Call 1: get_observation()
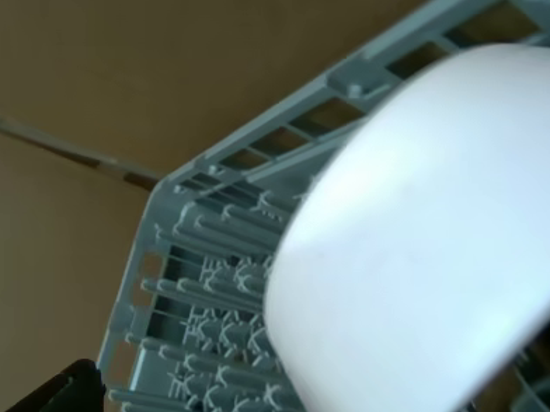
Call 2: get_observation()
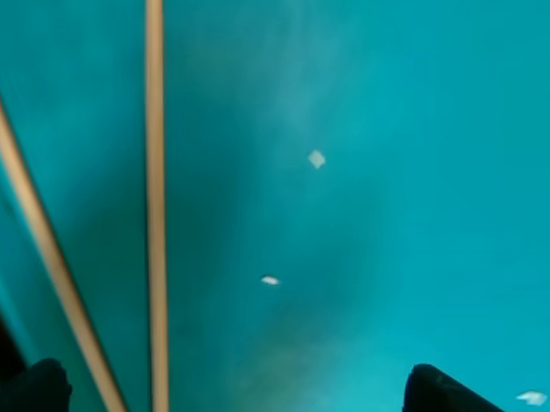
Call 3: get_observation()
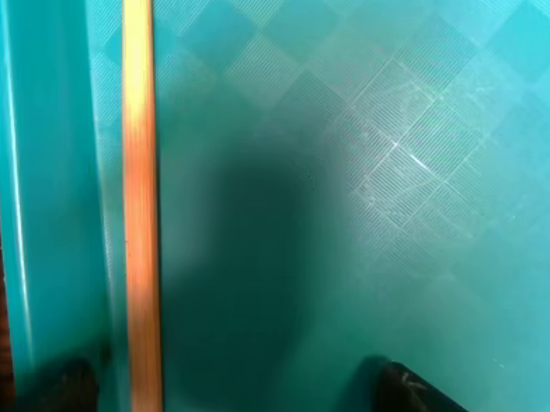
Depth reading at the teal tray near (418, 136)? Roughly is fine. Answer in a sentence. It's roughly 95 mm from the lens.
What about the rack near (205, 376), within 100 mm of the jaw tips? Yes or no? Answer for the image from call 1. no
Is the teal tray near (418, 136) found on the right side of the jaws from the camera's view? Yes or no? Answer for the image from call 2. yes
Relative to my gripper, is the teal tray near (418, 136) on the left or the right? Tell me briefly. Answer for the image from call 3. The teal tray near (418, 136)? right.
